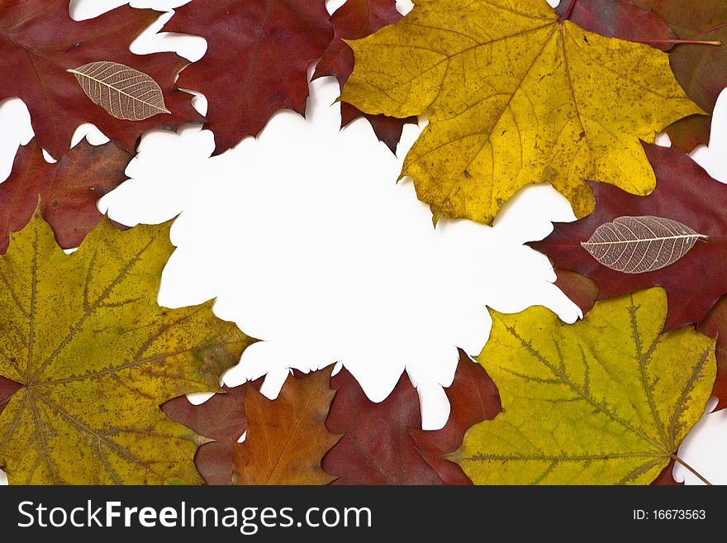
Query: Give the depth of the leaf stem at column 680, row 42 relative to the camera. Answer in a sentence.
Result: From the lens, the leaf stem at column 680, row 42 is about 422 millimeters away.
Query: How far away does the spot at column 83, row 351 sit from the point where this was shot? Answer in a sentence.
Result: Seen from the camera, the spot at column 83, row 351 lies at a depth of 418 millimeters.
Query: distance camera the spot at column 408, row 383
Answer in a sentence.
Result: Along the camera's viewing axis, the spot at column 408, row 383 is 429 millimeters out.
Query: Using depth, how far is the leaf stem at column 680, row 42 from the spot at column 666, row 104? Answer in a sentence.
Result: The direct distance between the leaf stem at column 680, row 42 and the spot at column 666, row 104 works out to 28 millimeters.
Query: How far into the scene is the spot at column 77, row 331, counting from the camera? Answer in a sentence.
Result: The distance from the camera to the spot at column 77, row 331 is 418 millimeters.
Query: i need the depth for the spot at column 666, row 104
Answer in a sentence.
Result: In this image, the depth of the spot at column 666, row 104 is roughly 422 millimeters.
